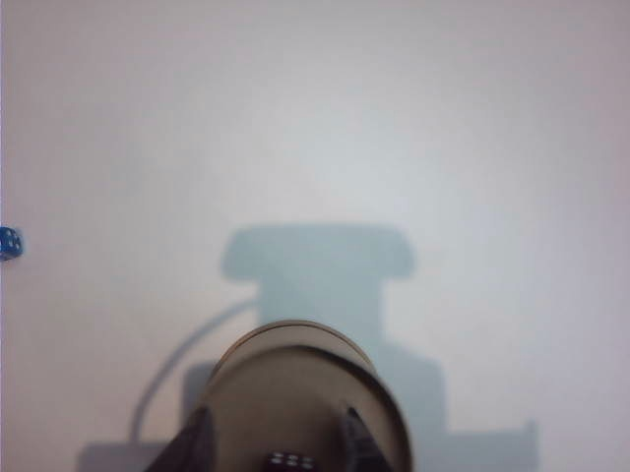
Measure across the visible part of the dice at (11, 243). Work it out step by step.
True span ~ 1.3 cm
Edge pixels: (11, 228), (11, 258)
Span in pixels = 258 - 228 = 30 px
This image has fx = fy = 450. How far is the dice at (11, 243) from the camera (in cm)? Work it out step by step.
Distance = focal length * true span / span in pixels = 450 * 1.3 / 30 = 19.5 cm
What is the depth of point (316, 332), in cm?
19.7
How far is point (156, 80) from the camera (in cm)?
22.3
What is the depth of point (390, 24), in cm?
24.1
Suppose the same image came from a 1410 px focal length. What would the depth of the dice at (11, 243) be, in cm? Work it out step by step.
Distance = focal length * true span / span in pixels = 1410 * 1.3 / 30 = 61.1 cm
